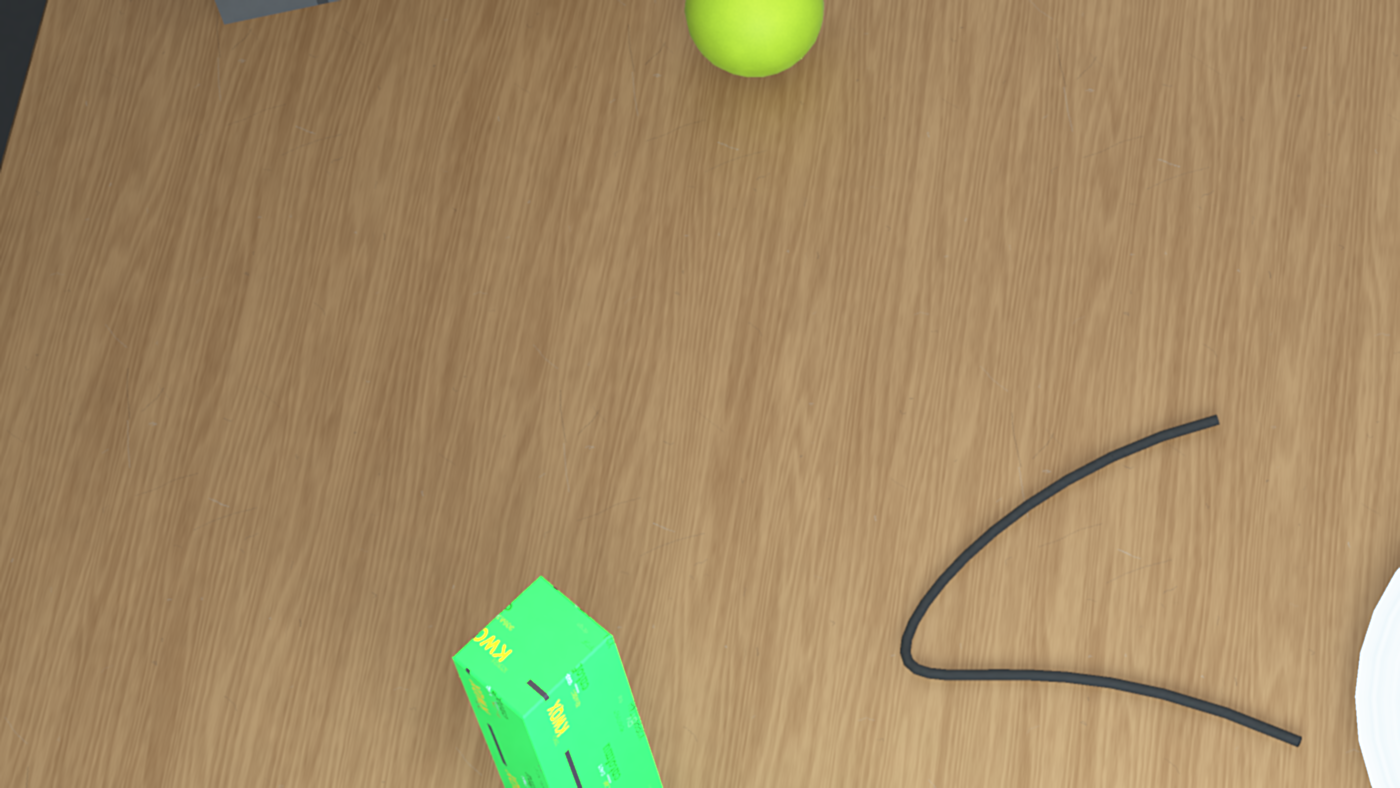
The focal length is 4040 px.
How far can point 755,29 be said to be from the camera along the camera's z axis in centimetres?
183.1

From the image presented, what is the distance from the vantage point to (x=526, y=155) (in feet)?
6.137

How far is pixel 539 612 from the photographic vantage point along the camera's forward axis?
1523 millimetres

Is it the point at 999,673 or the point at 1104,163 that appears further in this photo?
the point at 1104,163

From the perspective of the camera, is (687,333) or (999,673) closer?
(999,673)

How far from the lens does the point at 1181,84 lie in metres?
1.840

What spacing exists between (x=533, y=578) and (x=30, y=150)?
352mm

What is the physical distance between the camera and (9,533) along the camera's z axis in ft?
5.908

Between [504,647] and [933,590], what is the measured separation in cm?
26.3

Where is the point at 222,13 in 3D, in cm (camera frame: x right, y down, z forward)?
(-22.8, -18.1, 192.8)

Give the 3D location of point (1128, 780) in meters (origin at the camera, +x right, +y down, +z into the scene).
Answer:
(0.176, 0.159, 1.661)

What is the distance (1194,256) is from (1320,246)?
0.055m

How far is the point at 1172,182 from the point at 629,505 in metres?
0.286

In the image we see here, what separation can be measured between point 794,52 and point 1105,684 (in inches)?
13.59

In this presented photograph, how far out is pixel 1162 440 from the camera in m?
1.741

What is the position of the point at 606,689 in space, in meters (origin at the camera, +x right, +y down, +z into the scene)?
(-0.036, 0.112, 1.536)

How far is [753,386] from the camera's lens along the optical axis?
1787mm

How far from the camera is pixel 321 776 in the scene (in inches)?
67.50

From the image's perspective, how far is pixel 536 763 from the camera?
1537mm

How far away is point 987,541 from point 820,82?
261 millimetres
